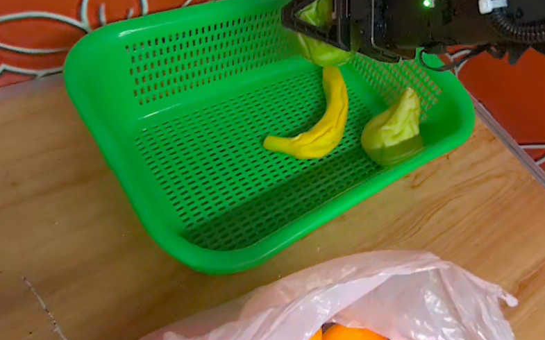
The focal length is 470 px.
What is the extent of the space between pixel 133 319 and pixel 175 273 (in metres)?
0.05

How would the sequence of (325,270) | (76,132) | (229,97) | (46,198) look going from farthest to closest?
(229,97) > (76,132) > (46,198) > (325,270)

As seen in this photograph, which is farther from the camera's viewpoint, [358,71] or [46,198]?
[358,71]

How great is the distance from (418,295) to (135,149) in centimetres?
32.9

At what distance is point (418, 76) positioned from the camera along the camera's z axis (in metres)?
0.55

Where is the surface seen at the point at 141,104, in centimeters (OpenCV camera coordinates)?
(-13.3, -6.6, 53.2)

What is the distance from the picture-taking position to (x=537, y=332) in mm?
462

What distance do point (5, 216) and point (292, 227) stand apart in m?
0.26

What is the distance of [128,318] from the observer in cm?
42.4

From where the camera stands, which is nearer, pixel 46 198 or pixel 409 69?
pixel 46 198

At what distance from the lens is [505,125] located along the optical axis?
705 millimetres

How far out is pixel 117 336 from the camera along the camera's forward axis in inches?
16.33

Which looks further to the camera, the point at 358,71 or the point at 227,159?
the point at 358,71

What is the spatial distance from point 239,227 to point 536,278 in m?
0.34

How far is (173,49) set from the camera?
517mm

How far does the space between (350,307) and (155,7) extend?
0.41 metres

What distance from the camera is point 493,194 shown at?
1.846 ft

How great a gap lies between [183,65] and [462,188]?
35.8 cm

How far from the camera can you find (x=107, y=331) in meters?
0.42

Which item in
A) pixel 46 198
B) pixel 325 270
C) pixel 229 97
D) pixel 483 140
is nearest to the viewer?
pixel 325 270

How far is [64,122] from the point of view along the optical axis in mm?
527

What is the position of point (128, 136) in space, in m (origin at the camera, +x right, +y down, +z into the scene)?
(-0.144, -0.033, 0.524)

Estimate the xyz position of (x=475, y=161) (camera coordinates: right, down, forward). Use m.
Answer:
(0.275, -0.012, 0.591)
